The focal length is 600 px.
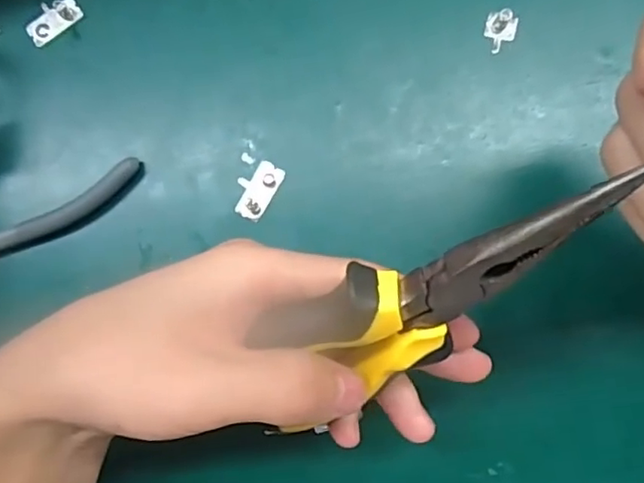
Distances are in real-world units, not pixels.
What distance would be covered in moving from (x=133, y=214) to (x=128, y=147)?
3.4cm

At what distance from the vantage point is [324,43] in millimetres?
305

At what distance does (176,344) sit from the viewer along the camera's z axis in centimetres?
17.9

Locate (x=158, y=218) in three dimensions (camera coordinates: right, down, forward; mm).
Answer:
(-83, -12, 304)

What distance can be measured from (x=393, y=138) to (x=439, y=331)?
0.141m

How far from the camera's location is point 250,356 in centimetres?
17.8

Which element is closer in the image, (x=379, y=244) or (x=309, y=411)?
(x=309, y=411)

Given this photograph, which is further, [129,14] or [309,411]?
[129,14]

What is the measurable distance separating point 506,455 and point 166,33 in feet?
0.885

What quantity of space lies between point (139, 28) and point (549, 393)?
0.274m

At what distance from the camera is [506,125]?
0.298m

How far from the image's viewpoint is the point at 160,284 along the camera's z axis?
0.194 meters

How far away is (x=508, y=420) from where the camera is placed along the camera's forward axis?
29.0cm

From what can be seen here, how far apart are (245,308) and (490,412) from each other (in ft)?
0.533

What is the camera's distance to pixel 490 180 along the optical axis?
0.298 metres

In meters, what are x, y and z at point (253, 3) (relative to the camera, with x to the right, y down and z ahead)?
(-0.034, -0.120, 0.310)

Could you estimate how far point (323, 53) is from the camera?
0.304 m

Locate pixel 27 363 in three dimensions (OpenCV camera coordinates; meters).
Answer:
(-0.094, 0.039, 0.189)

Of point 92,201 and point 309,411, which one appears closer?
point 309,411

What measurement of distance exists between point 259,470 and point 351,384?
0.443ft

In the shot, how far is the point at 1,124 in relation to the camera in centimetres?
32.2
